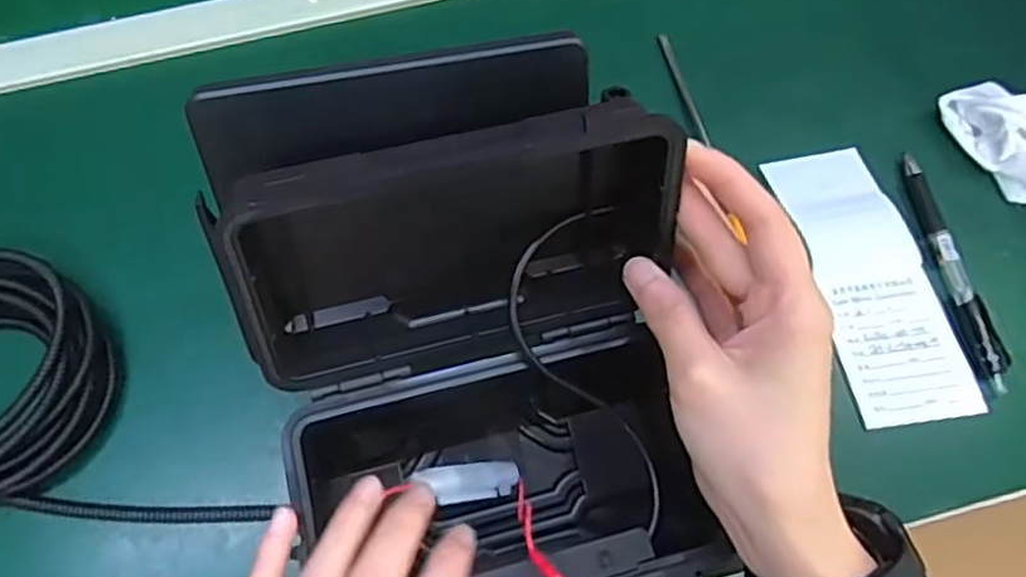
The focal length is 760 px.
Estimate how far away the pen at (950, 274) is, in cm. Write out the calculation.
Edges: (899, 166), (1005, 392)
Physical size across the view ≈ 14.4 cm
Apparent size = √((1005 - 899)² + (392 - 166)²) = 250 px
Depth = focal length × physical size / apparent size = 760 × 14.4 / 250 = 43.8 cm
